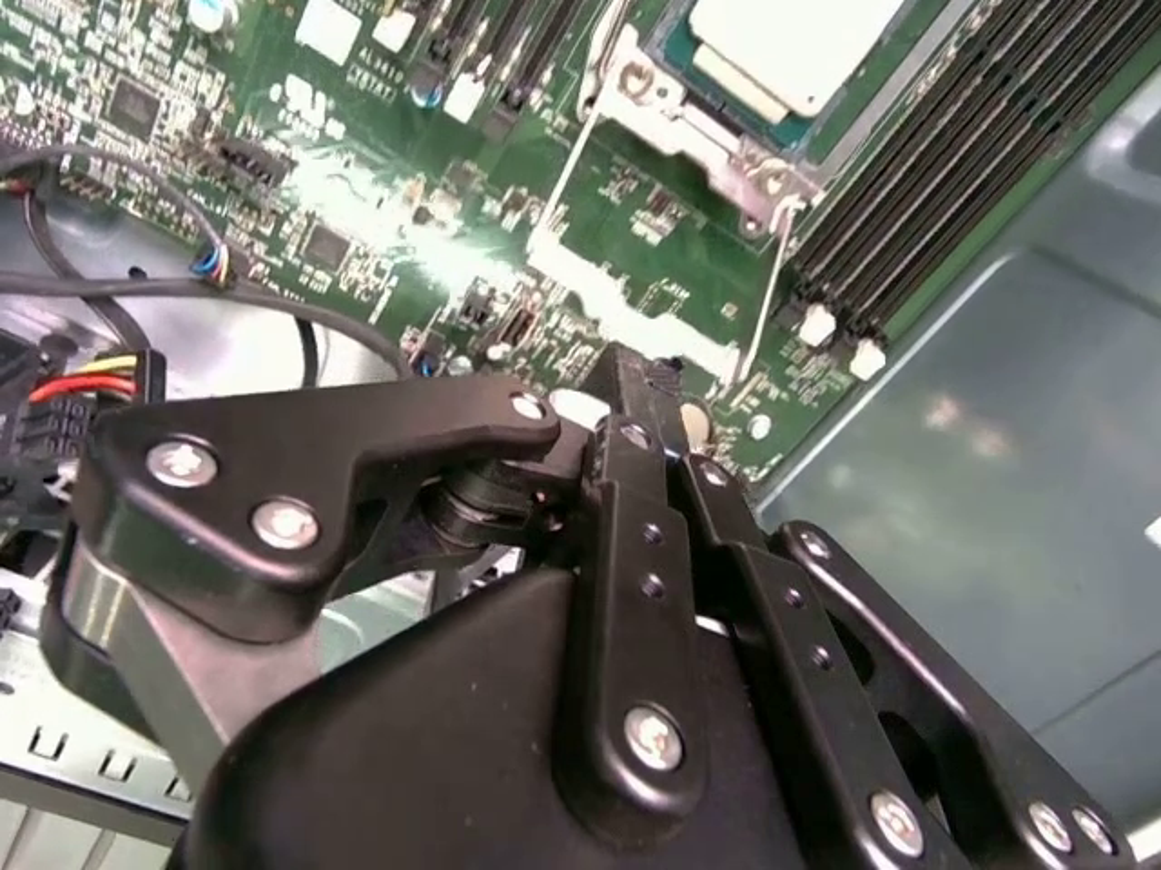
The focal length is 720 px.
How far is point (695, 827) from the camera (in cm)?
6.5
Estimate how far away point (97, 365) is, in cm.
18.6
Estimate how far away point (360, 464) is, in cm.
8.4
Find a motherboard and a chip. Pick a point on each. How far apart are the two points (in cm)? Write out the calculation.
Motherboard: at (517, 185), depth: about 20.1 cm
Chip: at (135, 109), depth: about 18.9 cm
Offset in the image plane: about 10.2 cm
Depth offset = 20.1 - 18.9 = 1.2 cm
Straight-line distance = sqrt(offset in the image plane^2 + depth offset^2) = sqrt(10.2^2 + 1.2^2) = 10.3 cm
